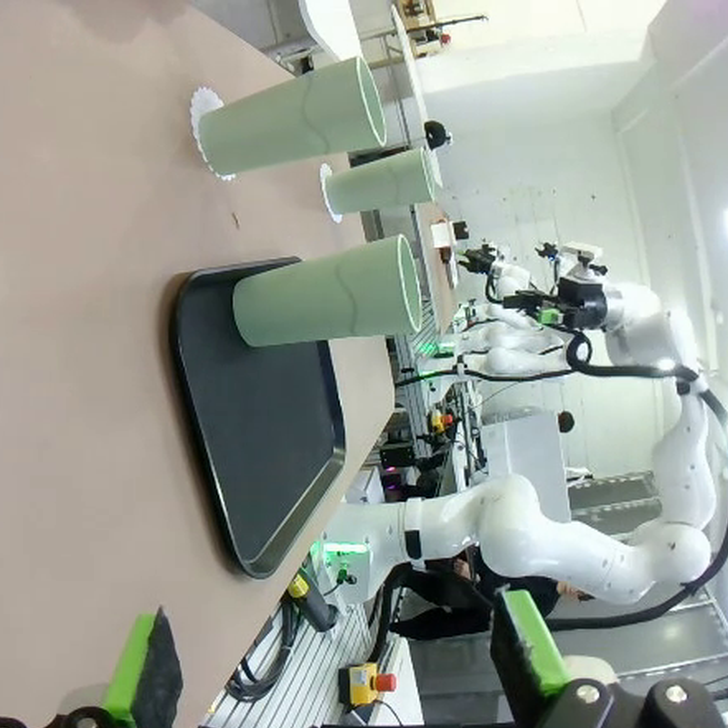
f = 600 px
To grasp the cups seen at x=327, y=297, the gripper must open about 7.0cm.
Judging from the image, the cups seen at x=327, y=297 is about 16.8cm long.
